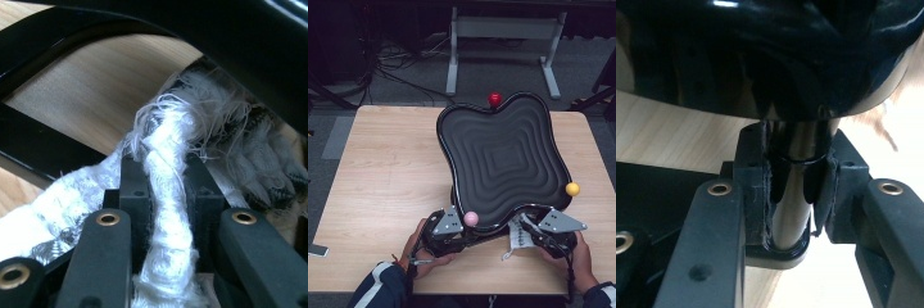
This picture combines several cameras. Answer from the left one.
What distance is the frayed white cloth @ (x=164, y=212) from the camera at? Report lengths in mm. 80
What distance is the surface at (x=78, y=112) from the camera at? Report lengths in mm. 175
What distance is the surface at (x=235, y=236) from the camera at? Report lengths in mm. 64
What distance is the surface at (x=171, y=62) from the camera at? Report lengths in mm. 231
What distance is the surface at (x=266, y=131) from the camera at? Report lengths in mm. 133
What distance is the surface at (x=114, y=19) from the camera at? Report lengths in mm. 237
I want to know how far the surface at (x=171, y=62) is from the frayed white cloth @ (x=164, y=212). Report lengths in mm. 178
